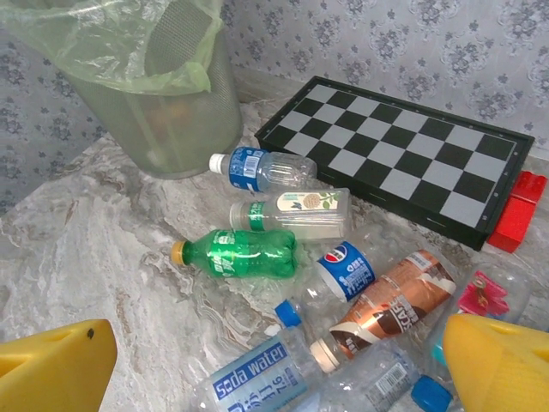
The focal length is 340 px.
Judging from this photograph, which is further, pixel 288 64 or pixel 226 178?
pixel 288 64

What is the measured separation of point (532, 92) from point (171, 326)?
57.9 cm

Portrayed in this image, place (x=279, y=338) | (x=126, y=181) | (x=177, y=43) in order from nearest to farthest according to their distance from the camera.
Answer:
(x=279, y=338), (x=177, y=43), (x=126, y=181)

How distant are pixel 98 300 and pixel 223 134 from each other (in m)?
0.306

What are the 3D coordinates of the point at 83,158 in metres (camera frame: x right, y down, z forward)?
(-0.372, -0.093, 0.644)

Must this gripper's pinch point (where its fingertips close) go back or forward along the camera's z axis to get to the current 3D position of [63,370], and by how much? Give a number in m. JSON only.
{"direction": "back", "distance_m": 0.020}

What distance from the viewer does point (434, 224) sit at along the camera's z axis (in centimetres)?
42.5

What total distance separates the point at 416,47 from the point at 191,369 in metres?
0.549

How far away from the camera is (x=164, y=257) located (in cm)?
47.9

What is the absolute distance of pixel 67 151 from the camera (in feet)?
2.268

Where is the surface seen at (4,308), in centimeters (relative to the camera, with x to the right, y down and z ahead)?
(-38.5, 14.5, 47.1)

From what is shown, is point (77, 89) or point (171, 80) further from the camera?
point (77, 89)

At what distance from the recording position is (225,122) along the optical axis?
0.535 m

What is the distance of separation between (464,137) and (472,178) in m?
0.076

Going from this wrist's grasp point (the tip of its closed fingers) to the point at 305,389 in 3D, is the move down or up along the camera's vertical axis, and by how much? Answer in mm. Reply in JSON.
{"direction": "down", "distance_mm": 135}

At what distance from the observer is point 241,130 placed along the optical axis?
602 mm

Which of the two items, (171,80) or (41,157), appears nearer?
(171,80)

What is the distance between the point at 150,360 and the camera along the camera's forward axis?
396mm

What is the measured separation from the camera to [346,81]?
635 mm

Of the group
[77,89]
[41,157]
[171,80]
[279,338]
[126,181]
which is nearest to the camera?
[279,338]

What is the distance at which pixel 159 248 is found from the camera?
490mm

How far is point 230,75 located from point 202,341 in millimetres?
383

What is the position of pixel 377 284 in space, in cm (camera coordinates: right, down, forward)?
(10.9, 8.3, 35.6)

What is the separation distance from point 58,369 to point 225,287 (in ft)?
1.217

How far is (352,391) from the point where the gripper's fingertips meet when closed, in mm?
253

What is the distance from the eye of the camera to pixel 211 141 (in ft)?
1.737

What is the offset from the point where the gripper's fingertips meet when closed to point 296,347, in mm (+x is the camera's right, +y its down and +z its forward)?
(19, 103, 236)
